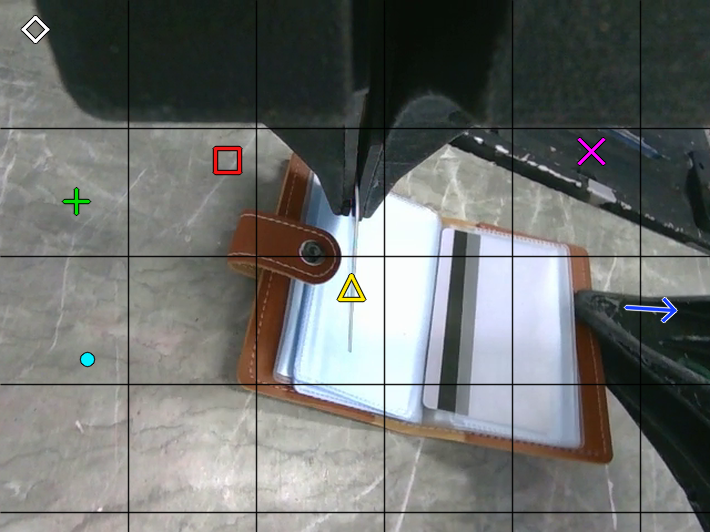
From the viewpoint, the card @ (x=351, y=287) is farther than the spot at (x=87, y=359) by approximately 4.1 cm.
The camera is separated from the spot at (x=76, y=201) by 16.0 cm.
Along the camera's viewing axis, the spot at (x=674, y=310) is 20.9 cm out.
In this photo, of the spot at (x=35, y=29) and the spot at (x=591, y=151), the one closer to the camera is the spot at (x=35, y=29).
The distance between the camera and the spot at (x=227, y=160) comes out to 19.5 cm.
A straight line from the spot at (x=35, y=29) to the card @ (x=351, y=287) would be 15.1 cm long.
